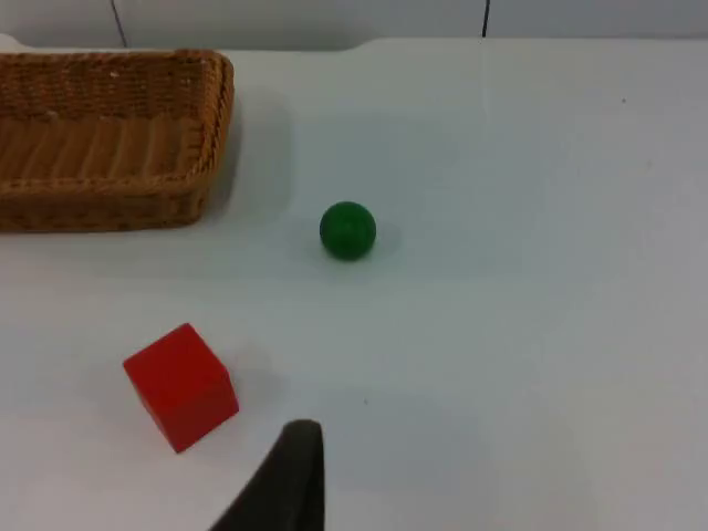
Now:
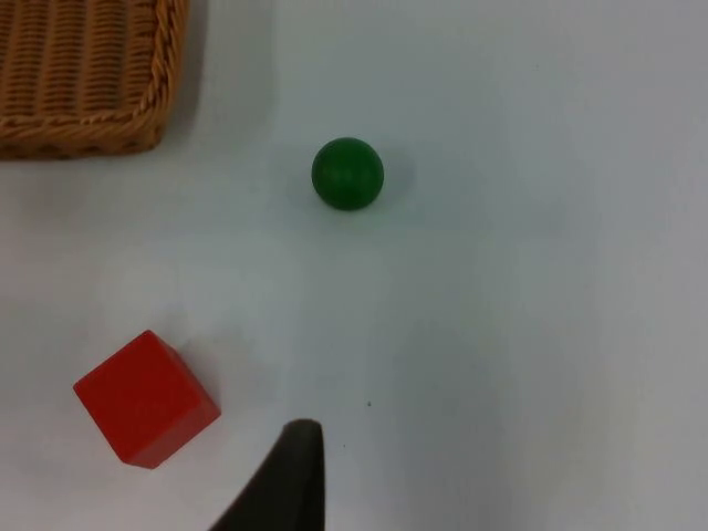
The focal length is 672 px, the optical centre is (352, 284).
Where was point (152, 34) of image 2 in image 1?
[199, 145]
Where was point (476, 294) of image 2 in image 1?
[455, 321]
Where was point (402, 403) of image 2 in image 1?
[395, 401]
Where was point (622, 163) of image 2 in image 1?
[568, 231]
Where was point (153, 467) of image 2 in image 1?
[178, 449]
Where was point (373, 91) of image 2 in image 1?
[369, 185]
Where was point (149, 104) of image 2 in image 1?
[199, 170]
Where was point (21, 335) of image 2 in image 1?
[73, 352]
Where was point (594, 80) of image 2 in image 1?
[541, 178]
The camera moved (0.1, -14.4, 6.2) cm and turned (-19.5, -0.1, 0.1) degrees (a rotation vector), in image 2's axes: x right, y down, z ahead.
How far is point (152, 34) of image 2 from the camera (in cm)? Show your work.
Same point in image 1: (199, 145)
Lens distortion: small
Corrected for the turn = (199, 145) rotated by (19.5, 0.1, -0.1) degrees = (178, -122)
Parallax in y = -122 - 34 = -156 px
Pixels from centre = -122 - 284 = -406 px
Depth = (focal length * move down - pixels from centre * move ahead) / parallax = (672 * (-14.4) - (-406) * 6.2) / (-156) = (-9676.8 - (-2517.2)) / (-156) = -7159.6 / (-156) = 45.9 cm
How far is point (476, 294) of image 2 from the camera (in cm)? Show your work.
Same point in image 1: (455, 321)
Lens distortion: small
Corrected for the turn = (455, 321) rotated by (19.5, 0.1, -0.1) degrees = (460, 87)
Parallax in y = 87 - 294 = -207 px
Pixels from centre = 87 - 284 = -197 px
Depth = (focal length * move down - pixels from centre * move ahead) / parallax = (672 * (-14.4) - (-197) * 6.2) / (-207) = (-9676.8 - (-1221.4)) / (-207) = -8455.4 / (-207) = 40.8 cm
